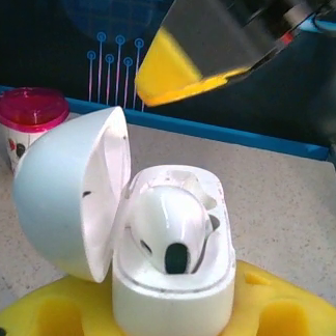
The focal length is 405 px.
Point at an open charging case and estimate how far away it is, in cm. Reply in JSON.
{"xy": [173, 277], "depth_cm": 6.0}
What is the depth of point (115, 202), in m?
0.08
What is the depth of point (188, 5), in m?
0.21
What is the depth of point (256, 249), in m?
0.48
